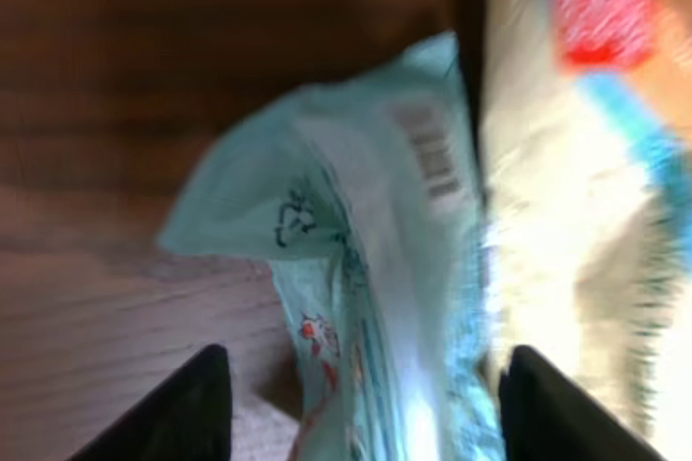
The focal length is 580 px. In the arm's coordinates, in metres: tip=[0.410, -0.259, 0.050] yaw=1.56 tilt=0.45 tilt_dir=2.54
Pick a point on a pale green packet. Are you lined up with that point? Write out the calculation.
Pale green packet: at (331, 192)
Going straight down, the gripper lands at: (332, 341)
Offset right in the image ~ -0.001 m
Offset up in the image ~ 0.030 m
Image right, in the arm's axes = (cos(yaw), sin(yaw)) = (cos(1.56), sin(1.56)) = (0.011, 1.000)
Image up, in the arm's axes = (-sin(yaw), cos(yaw)) = (-1.000, 0.011)
Move = offset right * image right + offset up * image up = -0.001 * (0.011, 1.000) + 0.030 * (-1.000, 0.011) = (-0.030, -0.001) m
Goal = tip + move = (0.410, -0.259) + (-0.030, -0.001) = (0.380, -0.260) m
Length of the move = sqrt((-0.030)**2 + (-0.001)**2) = 0.030 m
Lined up (within 0.02 m)? 0.030 >= 0.02, so no
